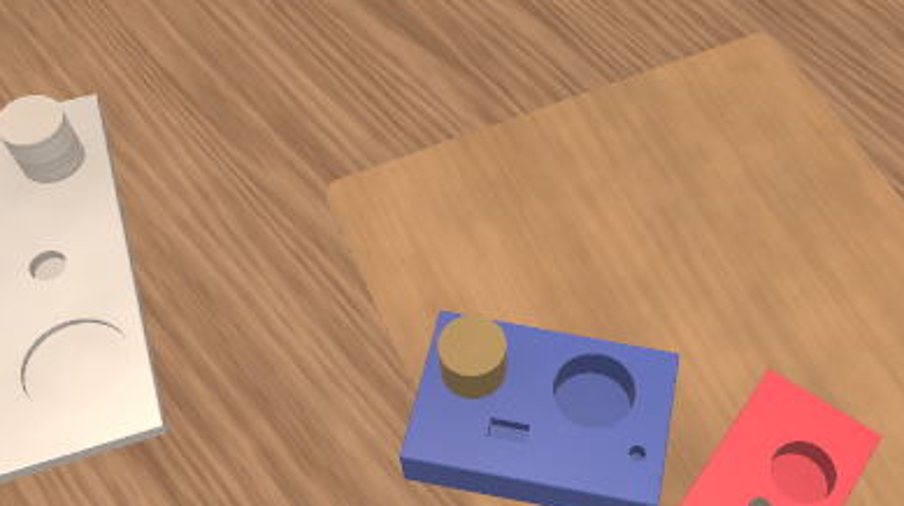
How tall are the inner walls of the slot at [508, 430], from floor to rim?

0.3in

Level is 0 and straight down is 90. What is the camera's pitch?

57°

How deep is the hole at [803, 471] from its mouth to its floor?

0.6in

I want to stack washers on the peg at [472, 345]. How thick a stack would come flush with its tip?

0.9in

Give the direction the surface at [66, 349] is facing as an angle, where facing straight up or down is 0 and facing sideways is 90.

0°

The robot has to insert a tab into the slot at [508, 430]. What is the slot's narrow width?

0.3in

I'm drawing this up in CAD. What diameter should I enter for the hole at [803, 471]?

1.1in

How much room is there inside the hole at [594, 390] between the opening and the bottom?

0.8in

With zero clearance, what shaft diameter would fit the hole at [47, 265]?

0.7in

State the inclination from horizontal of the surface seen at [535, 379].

0°

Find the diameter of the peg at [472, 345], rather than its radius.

1.2in

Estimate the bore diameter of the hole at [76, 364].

1.9in

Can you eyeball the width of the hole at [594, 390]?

1.4in

